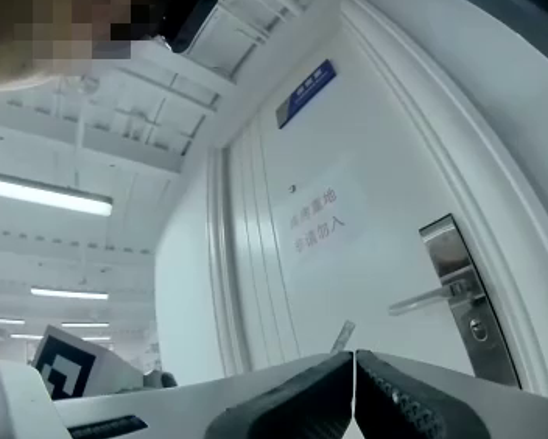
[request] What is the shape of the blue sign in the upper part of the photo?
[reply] The blue sign is rectangular.
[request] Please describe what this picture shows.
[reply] The picture shows a tilted, low view of a closed white door with a handle, a blue sign and a paper notice, beside a bright room with ceiling lights, with dark gripper jaws at the bottom edge.
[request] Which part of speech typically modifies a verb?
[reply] An adverb
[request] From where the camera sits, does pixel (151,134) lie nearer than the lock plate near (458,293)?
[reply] No.
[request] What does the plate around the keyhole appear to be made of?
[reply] Shiny metal
